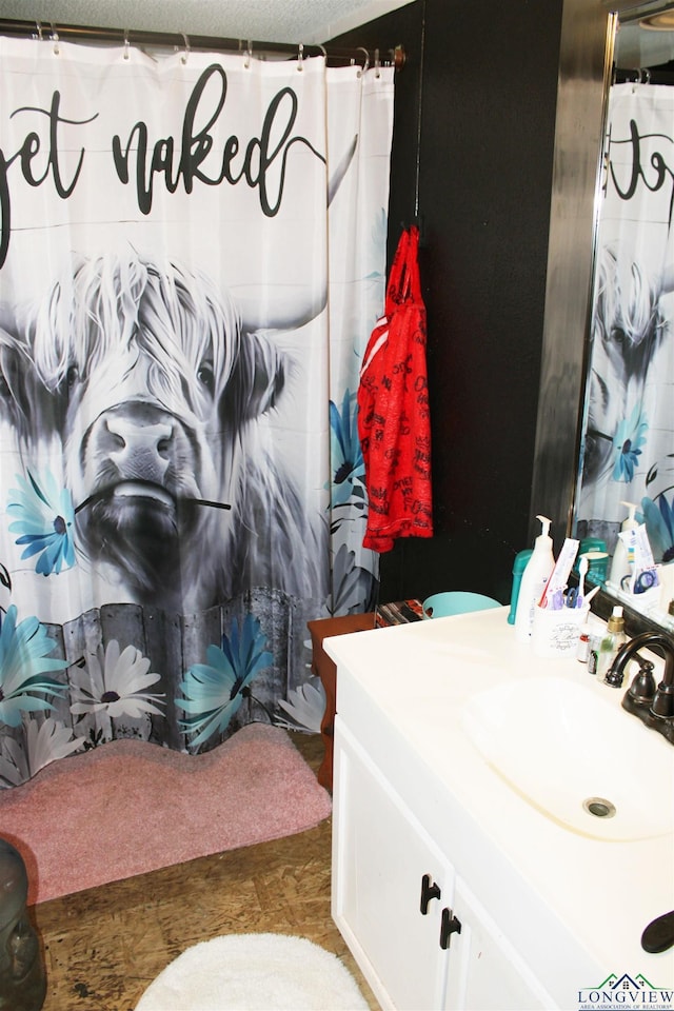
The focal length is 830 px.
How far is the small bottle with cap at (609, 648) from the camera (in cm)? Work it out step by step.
Opposite edges: (622, 607), (598, 678)
Real size ≈ 14.3 cm
Size in pixels = √((622 − 598)² + (678 − 607)²) = 75 px
Distance from the camera = focal length × real size / size in pixels = 830 × 14.3 / 75 = 158.3 cm
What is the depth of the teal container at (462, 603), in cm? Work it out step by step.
Opposite edges: (424, 612), (498, 601)
Real size ≈ 18.7 cm
Size in pixels = √((498 − 424)² + (612 − 601)²) = 75 px
Distance from the camera = focal length × real size / size in pixels = 830 × 18.7 / 75 = 206.9 cm
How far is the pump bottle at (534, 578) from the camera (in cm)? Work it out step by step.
Opposite edges: (550, 522), (519, 640)
Real size ≈ 24.6 cm
Size in pixels = √((550 − 519)² + (640 − 522)²) = 122 px
Distance from the camera = focal length × real size / size in pixels = 830 × 24.6 / 122 = 167.4 cm
